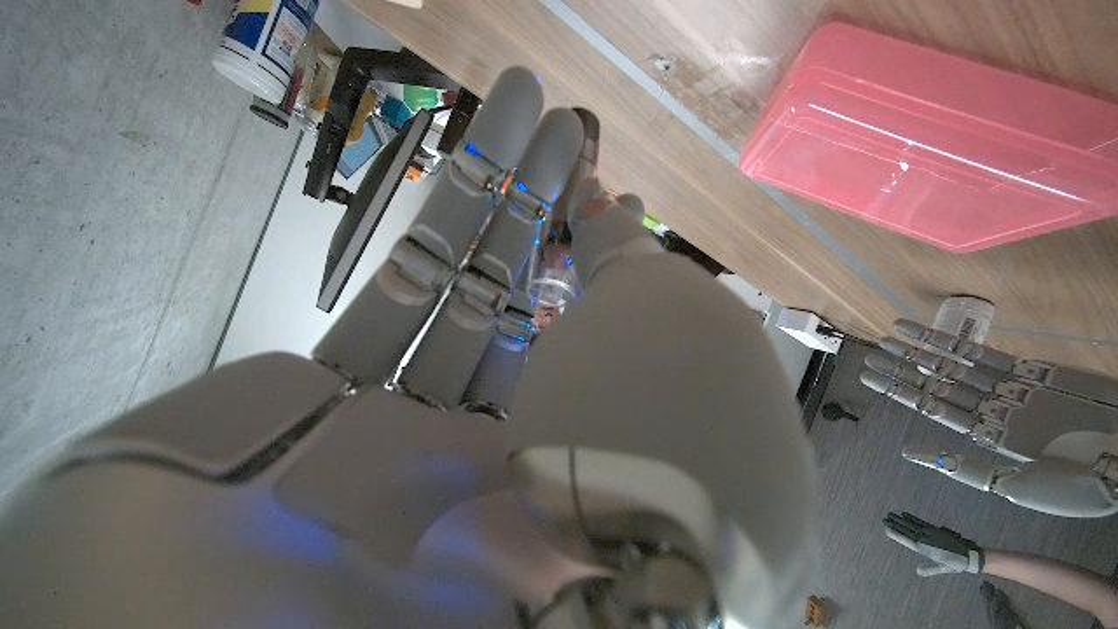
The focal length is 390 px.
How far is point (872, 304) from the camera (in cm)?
66.4
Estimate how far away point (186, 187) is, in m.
1.072
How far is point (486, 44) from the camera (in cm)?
44.0
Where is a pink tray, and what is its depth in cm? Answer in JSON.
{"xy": [944, 140], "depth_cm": 23.8}
